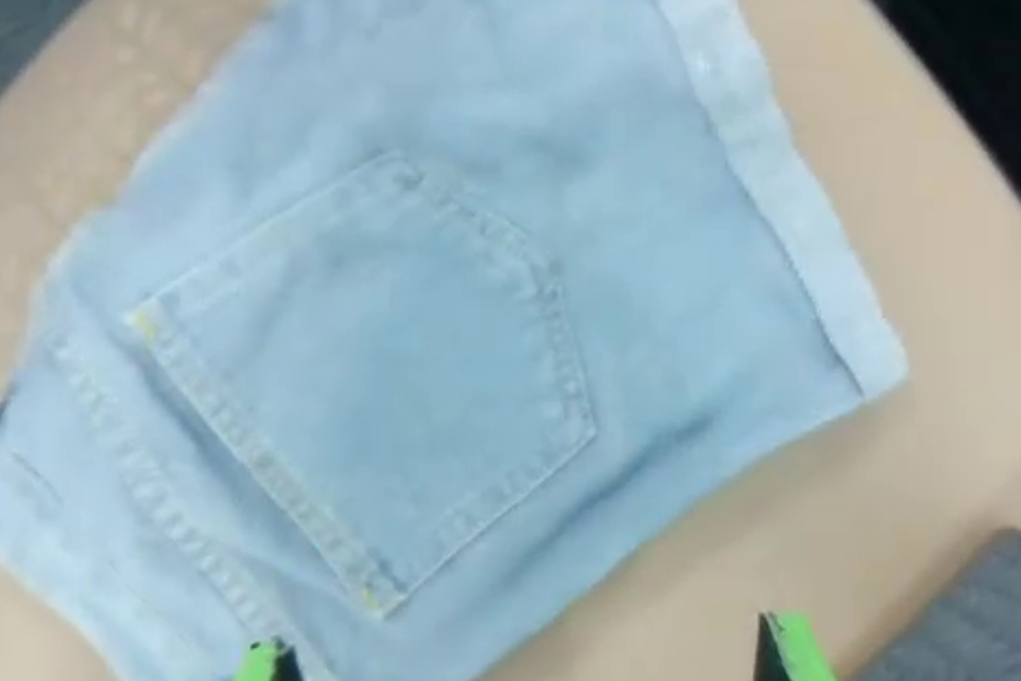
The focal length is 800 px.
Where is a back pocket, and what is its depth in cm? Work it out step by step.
Location: (374, 348)
Edge pixels: (273, 220), (513, 503)
Size in the image = √((513 − 273)² + (503 − 220)²) = 371 px
True size ≈ 12.2 cm
Distance from the camera = focal length × true size / size in the image = 800 × 12.2 / 371 = 26.3 cm
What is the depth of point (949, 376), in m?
0.308
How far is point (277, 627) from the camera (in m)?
0.253
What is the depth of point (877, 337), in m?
0.271
